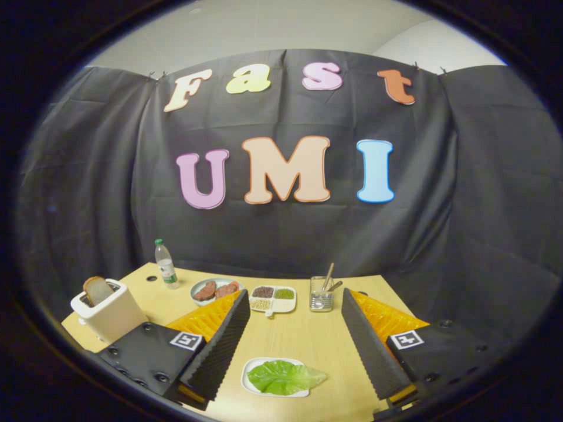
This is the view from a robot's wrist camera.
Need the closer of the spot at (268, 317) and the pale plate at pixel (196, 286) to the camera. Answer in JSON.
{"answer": "spot at (268, 317)"}
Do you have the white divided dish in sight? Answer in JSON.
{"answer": true}
